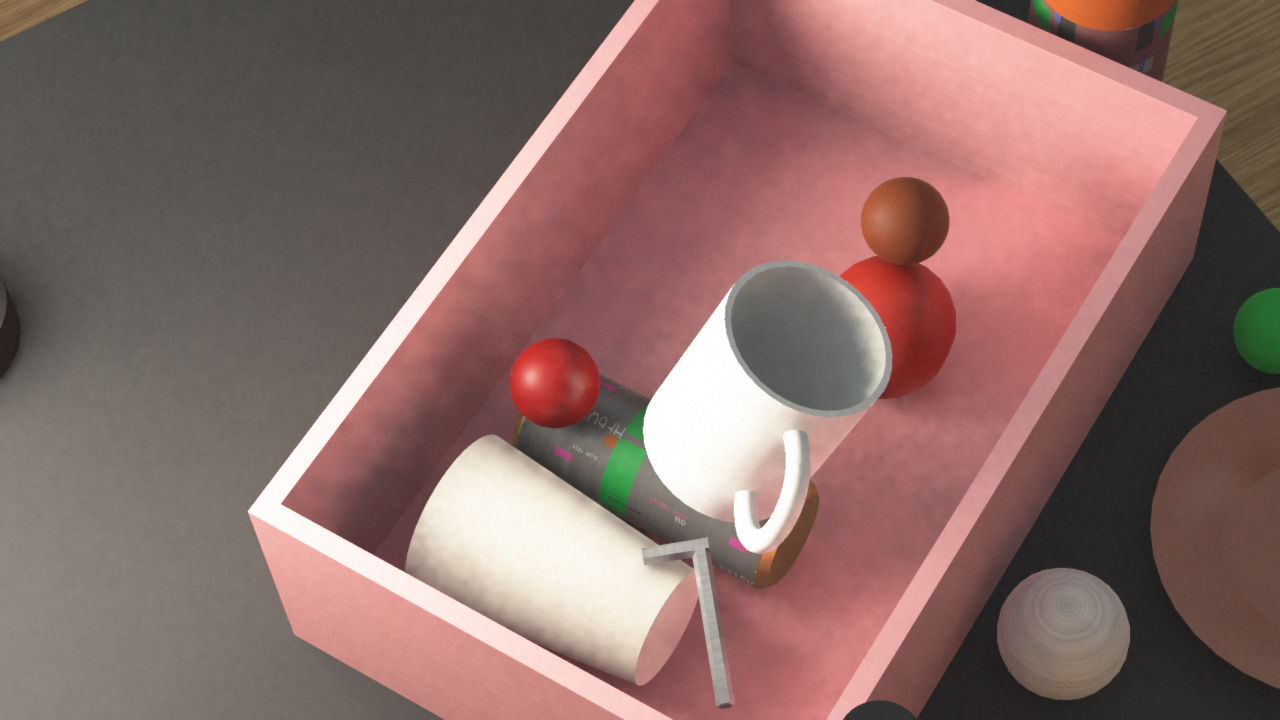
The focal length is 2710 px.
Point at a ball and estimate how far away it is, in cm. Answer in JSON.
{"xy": [1063, 633], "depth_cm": 114.0}
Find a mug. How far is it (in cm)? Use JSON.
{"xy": [747, 426], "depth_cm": 110.3}
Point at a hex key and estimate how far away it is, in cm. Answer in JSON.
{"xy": [707, 605], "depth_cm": 113.3}
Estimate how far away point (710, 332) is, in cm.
111.1
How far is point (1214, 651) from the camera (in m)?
1.173
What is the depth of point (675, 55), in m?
1.290
